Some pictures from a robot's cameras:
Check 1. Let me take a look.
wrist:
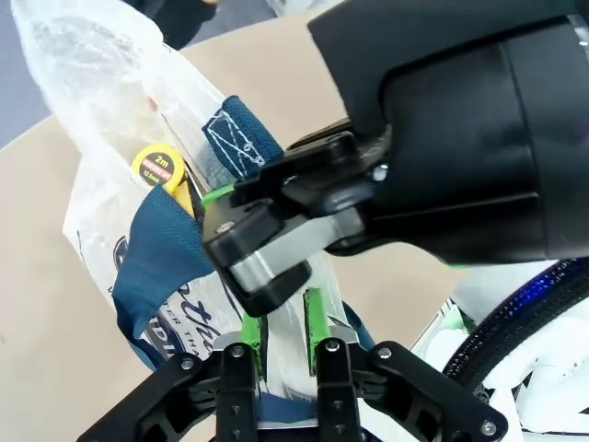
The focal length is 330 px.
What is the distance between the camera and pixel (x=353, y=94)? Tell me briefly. Roughly 7.5cm.
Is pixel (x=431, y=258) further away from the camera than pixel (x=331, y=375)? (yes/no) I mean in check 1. Yes
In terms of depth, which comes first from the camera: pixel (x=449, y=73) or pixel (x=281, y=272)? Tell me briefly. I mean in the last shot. Looks like pixel (x=449, y=73).
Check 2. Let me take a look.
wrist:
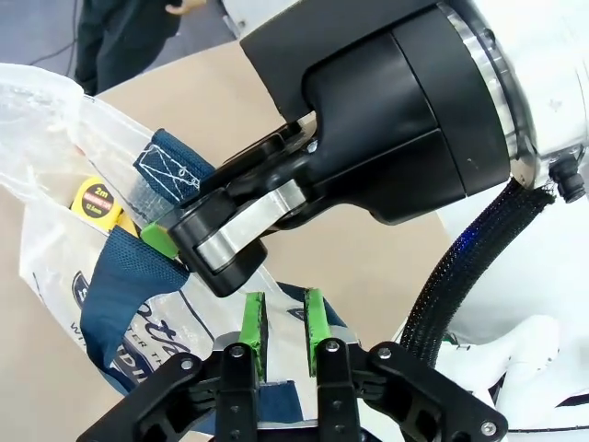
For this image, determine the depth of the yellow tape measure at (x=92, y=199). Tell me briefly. I'd say 32.8cm.
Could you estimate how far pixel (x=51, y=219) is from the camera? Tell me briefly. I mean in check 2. It's 30.4cm away.
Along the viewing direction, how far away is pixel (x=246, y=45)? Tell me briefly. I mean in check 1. It's roughly 44.6cm from the lens.
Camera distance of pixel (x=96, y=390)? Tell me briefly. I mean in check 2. About 31.4cm from the camera.
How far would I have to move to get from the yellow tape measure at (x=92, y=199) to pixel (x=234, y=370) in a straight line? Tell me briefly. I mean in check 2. My estimate is 32.3cm.
